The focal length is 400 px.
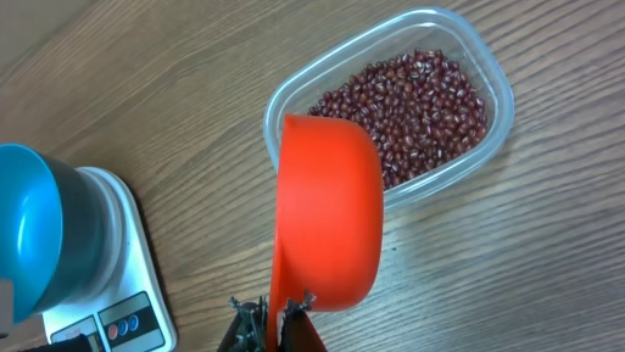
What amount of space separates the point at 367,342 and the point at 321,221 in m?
0.260

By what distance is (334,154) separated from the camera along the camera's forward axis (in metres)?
0.102

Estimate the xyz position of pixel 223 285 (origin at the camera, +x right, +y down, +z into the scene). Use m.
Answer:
(-0.085, 0.104, 0.369)

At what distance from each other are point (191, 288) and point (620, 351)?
337 mm

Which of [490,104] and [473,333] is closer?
[490,104]

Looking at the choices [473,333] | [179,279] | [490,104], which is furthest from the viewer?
[179,279]

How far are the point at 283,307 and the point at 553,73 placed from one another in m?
0.308

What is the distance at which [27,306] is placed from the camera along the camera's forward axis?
0.359m

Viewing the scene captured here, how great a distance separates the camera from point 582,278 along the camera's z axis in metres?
0.284

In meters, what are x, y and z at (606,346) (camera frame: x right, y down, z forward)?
(0.193, 0.113, 0.274)

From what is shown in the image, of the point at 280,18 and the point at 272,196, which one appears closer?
the point at 272,196

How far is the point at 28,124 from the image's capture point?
1.618 feet

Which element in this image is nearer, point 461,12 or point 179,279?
point 461,12

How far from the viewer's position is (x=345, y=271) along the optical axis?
0.098 metres

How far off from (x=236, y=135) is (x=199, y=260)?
0.420 feet

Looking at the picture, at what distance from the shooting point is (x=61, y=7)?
18.82 inches

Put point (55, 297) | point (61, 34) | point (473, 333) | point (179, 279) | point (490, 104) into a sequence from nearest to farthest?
point (490, 104) → point (473, 333) → point (55, 297) → point (179, 279) → point (61, 34)

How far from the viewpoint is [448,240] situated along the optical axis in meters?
0.313

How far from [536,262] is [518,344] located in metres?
0.059

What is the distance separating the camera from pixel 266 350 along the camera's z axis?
0.226ft

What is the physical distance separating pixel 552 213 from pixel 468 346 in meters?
0.114

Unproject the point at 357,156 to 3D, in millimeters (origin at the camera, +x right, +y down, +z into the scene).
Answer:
(11, -5, 104)

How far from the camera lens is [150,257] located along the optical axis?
384 mm
